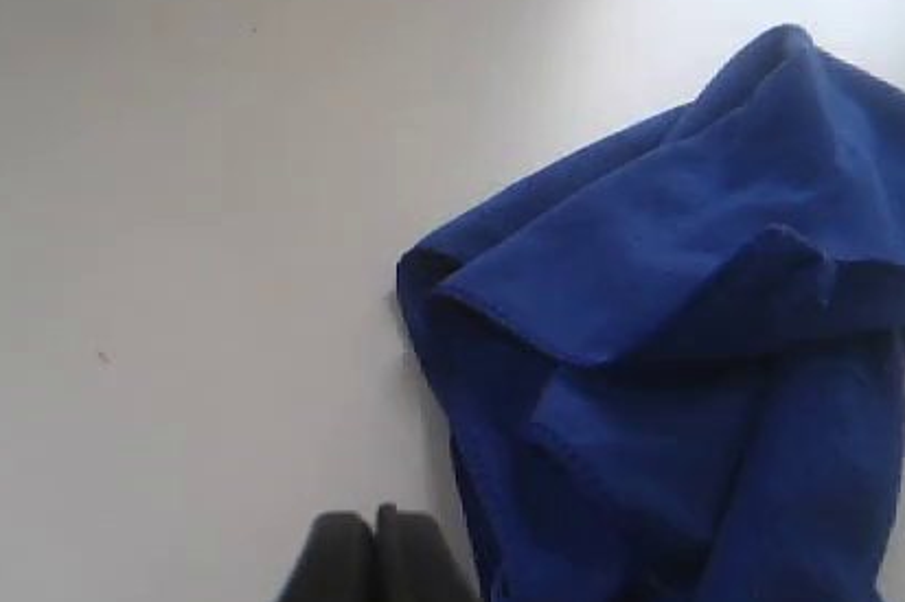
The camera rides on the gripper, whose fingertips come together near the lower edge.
To line the gripper up with the towel at (711, 375), it needs to move 0.108 metres right.
Depth-wise, along the approach, the towel at (711, 375) lies in front of the fingers by 0.206 metres.
